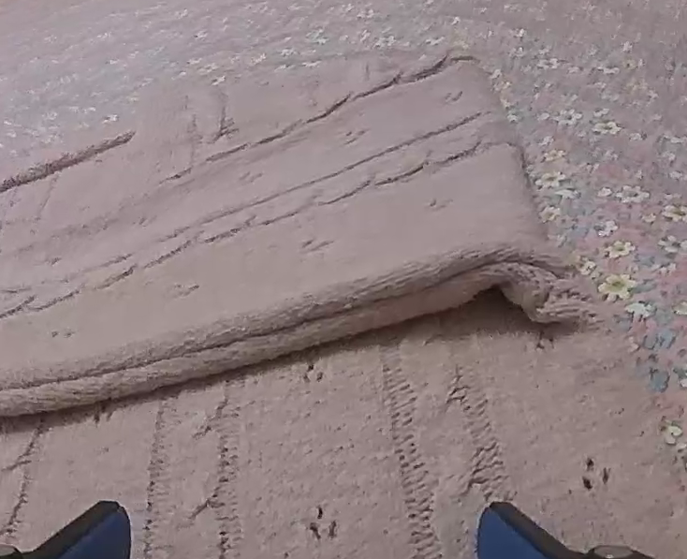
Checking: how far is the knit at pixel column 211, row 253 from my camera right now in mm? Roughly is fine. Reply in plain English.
Maybe 229 mm.
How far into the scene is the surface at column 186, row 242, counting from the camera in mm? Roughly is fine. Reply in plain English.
Looks like 240 mm.
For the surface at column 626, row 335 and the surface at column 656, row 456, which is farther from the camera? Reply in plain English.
My answer is the surface at column 626, row 335.
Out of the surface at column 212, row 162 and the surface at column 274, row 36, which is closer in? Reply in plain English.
That's the surface at column 212, row 162.
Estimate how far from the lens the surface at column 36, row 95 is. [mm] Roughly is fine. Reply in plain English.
Looks like 463 mm.
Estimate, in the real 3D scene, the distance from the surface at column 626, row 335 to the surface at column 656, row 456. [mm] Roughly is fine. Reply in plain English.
38 mm or so.
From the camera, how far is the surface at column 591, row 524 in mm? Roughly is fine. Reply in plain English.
130 mm from the camera.
